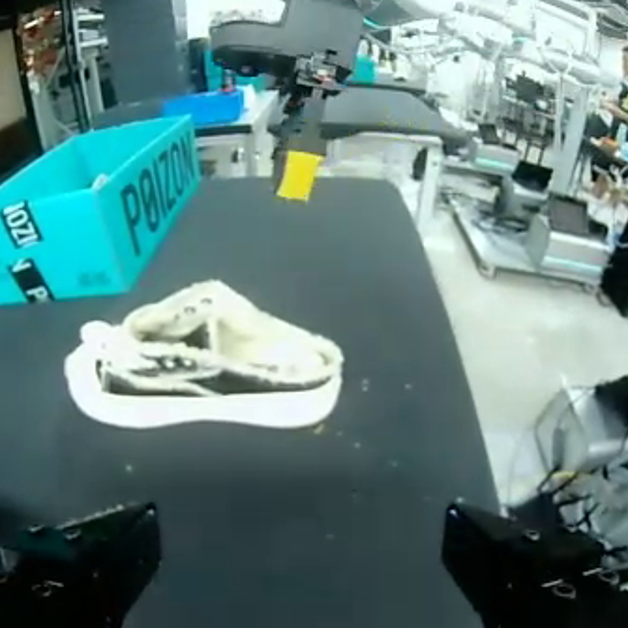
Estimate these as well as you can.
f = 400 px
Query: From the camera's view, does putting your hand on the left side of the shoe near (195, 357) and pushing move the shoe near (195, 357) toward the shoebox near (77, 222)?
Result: No.
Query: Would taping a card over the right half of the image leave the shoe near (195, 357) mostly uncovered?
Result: Yes.
